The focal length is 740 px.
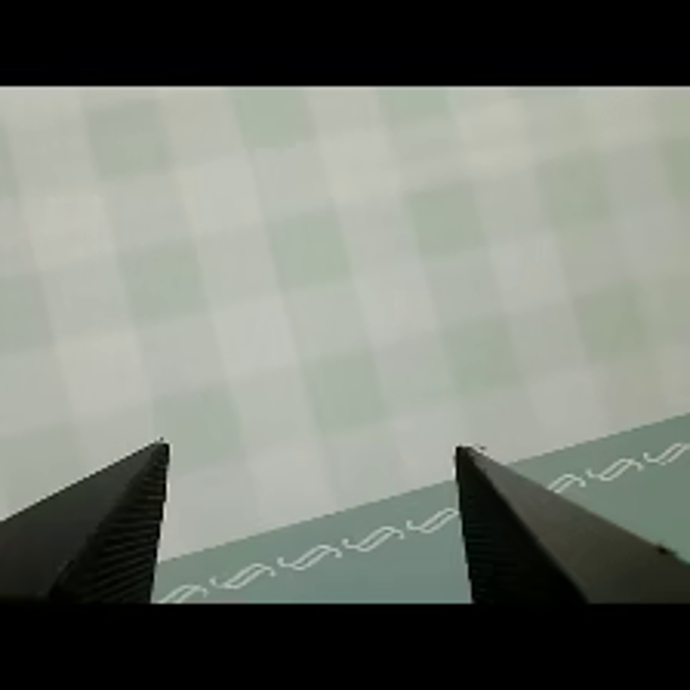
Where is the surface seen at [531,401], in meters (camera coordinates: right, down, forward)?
(0.115, 0.025, 0.407)

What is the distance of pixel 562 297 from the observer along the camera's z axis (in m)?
0.41

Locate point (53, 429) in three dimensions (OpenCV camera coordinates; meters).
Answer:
(-0.133, 0.036, 0.369)

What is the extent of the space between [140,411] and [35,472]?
5.8cm

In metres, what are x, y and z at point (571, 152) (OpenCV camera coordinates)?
(0.143, -0.117, 0.424)

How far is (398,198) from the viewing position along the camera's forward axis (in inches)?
15.98

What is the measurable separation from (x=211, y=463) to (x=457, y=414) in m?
0.13

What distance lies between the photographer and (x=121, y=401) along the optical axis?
1.229ft

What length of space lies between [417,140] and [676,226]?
0.16 m

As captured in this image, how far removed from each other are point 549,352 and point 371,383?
0.339ft

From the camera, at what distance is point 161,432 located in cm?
37.6

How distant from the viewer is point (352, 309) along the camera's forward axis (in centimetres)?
39.7

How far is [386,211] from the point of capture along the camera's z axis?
15.92 inches

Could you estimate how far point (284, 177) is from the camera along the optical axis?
1.305 feet

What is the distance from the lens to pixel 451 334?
1.325ft

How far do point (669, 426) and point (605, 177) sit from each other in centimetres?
14.7

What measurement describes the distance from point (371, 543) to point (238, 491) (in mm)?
74

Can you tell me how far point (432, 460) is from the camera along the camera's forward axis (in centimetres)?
39.6
